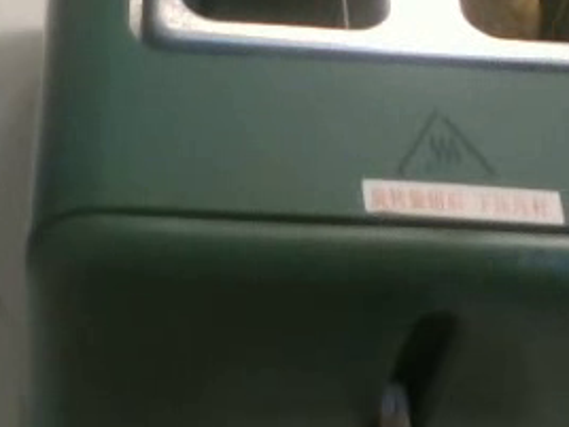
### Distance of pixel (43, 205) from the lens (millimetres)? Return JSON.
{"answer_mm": 187}

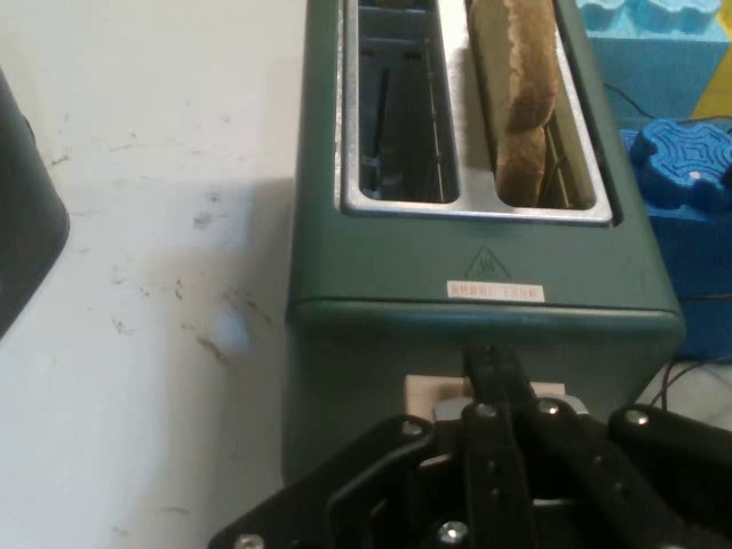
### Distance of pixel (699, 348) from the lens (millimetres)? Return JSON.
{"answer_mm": 1021}

